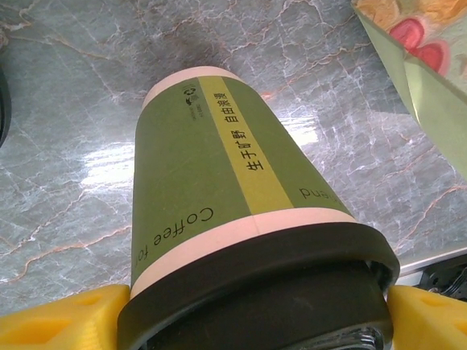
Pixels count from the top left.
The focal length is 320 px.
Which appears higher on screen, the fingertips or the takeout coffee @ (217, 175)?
the takeout coffee @ (217, 175)
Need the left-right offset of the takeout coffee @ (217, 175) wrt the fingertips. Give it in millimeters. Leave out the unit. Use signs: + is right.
-11
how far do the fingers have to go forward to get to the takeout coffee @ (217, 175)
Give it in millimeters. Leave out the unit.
11
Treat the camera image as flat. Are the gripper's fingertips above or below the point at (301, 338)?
above
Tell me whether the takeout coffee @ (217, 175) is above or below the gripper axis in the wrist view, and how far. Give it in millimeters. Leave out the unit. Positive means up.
+35
